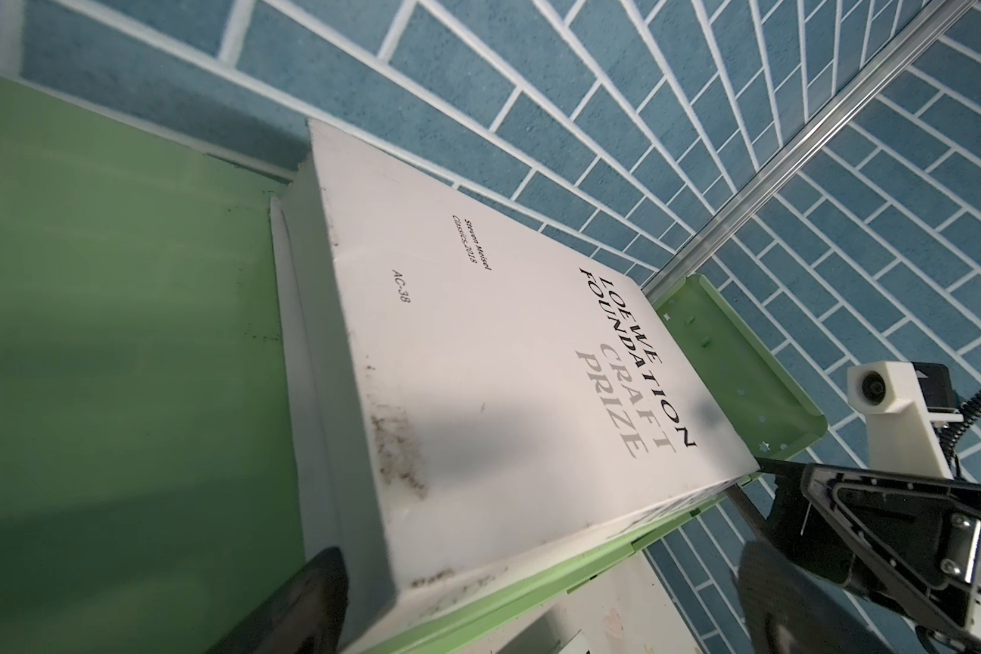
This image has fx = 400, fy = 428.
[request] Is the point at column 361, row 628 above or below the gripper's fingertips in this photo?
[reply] Below
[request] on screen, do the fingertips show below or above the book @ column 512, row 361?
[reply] Below
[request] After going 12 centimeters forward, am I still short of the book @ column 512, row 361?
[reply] Nope
